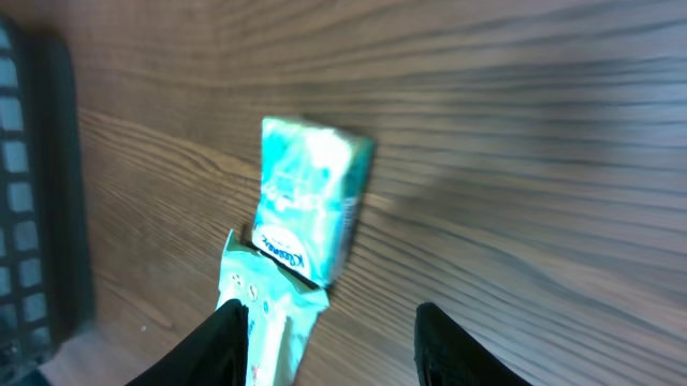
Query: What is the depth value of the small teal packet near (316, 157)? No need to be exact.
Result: roughly 15 cm
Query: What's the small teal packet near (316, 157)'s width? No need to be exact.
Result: roughly 5 cm
